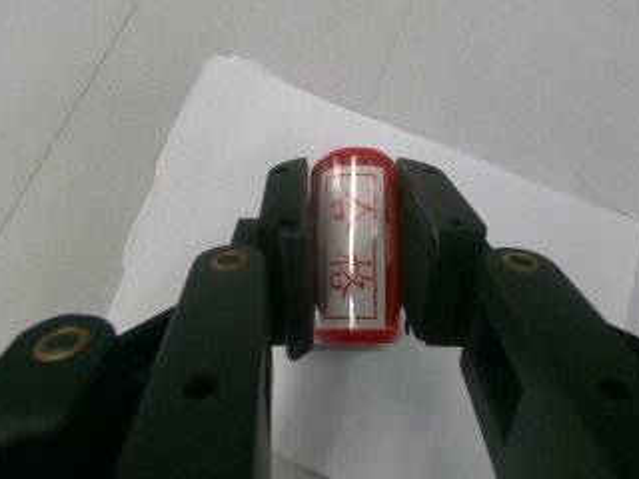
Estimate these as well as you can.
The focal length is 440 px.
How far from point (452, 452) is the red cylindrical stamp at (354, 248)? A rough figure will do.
3 inches.
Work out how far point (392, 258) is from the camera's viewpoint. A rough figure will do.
4 inches.
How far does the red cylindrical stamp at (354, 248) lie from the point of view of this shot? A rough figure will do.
4 inches.
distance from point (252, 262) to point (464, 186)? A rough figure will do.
3 inches.
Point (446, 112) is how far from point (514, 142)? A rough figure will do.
1 inch.
